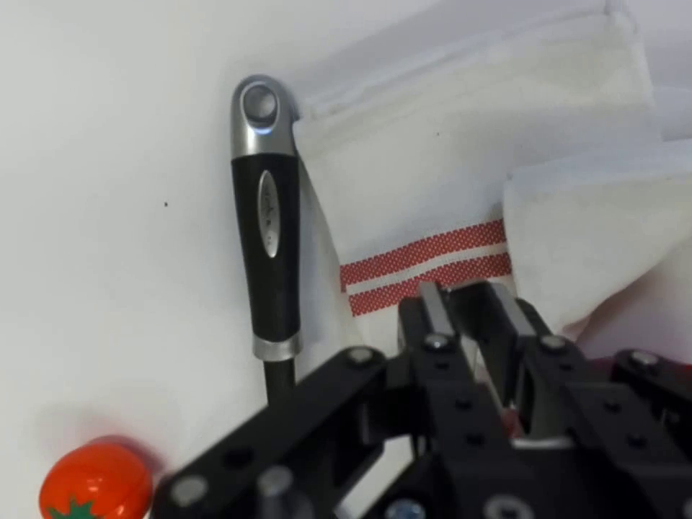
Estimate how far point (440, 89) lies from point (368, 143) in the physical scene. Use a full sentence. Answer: The real-world distance between point (368, 143) and point (440, 89) is approximately 3.5 cm.
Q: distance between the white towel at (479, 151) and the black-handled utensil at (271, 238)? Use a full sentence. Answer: The actual distance between the white towel at (479, 151) and the black-handled utensil at (271, 238) is close to 9.5 cm.
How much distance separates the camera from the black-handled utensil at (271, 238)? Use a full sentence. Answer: The distance between the lens and the black-handled utensil at (271, 238) is 23.3 cm.
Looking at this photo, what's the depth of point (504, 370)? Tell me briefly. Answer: In camera coordinates, point (504, 370) has a depth of 13.9 cm.
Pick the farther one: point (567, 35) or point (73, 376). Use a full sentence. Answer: Of point (567, 35) and point (73, 376), the more remote from the camera is point (73, 376).
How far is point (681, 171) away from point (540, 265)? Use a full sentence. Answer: In the real scene, point (681, 171) and point (540, 265) are separated by 5.8 cm, point to point.
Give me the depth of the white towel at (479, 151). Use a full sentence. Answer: The photo places the white towel at (479, 151) at a depth of 21.0 cm.
